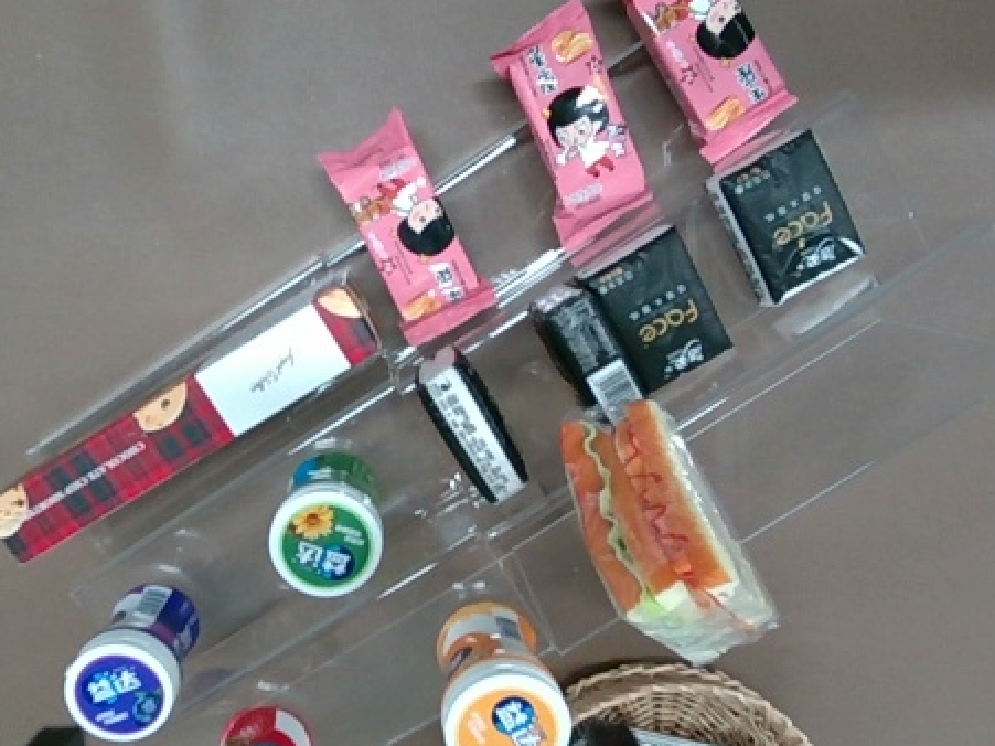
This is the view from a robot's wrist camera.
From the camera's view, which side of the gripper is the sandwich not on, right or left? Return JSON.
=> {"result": "left"}
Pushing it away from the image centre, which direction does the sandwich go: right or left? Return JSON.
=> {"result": "right"}
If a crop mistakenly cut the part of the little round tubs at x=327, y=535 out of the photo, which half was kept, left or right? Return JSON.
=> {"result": "right"}
